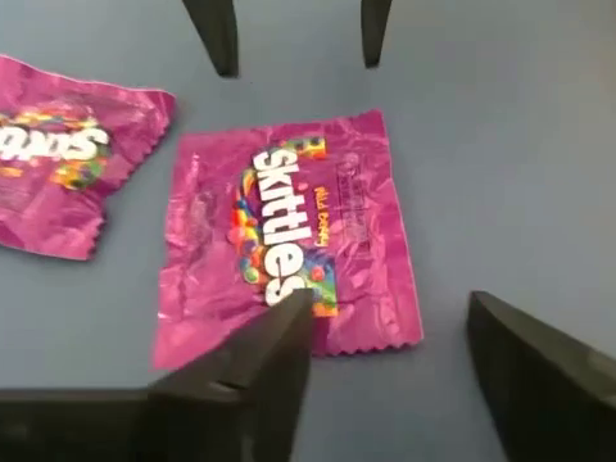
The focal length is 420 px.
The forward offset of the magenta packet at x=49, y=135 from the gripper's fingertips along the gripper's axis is 4.7 cm.
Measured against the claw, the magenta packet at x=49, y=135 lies left.
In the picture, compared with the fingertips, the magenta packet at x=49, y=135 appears higher.
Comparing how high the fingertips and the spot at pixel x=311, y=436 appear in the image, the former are higher.
